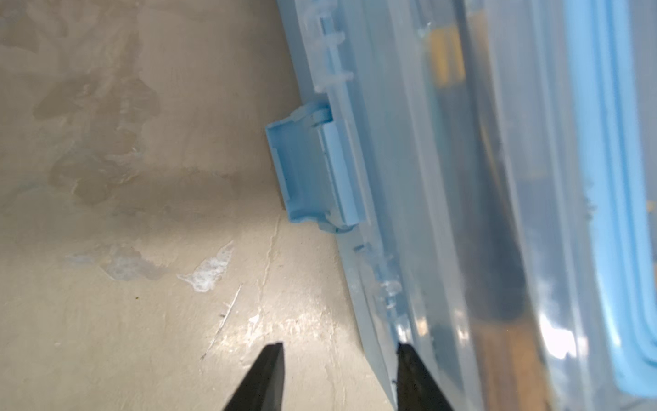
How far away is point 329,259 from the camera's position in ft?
0.586

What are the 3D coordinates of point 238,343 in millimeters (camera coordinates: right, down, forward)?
(-48, 68, 171)

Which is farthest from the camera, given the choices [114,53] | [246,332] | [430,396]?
[246,332]

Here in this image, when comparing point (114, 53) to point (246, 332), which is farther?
point (246, 332)

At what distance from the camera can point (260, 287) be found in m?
0.170

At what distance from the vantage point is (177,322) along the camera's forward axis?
0.532ft

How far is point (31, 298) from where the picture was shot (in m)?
0.145

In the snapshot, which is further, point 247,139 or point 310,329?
point 310,329

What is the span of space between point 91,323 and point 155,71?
0.115 metres

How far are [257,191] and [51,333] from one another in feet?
0.359

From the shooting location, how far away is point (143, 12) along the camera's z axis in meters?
0.140

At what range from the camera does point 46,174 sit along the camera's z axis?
0.459ft

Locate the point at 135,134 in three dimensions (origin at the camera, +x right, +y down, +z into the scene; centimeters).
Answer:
(-9.0, -3.2, 14.6)

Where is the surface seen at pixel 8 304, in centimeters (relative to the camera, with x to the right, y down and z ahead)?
(-14.1, 4.0, 14.3)

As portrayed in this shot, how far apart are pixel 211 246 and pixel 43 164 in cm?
7.8

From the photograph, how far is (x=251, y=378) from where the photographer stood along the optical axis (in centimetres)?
8.1

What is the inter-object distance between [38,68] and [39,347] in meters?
0.117

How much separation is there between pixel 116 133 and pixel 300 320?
0.128 meters

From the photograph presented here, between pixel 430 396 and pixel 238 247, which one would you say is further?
pixel 238 247

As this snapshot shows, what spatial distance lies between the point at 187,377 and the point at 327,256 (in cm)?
9.1

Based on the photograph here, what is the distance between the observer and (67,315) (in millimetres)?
149

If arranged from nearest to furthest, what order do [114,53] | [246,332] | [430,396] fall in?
[430,396]
[114,53]
[246,332]

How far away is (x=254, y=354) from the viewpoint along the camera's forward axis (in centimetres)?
17.4
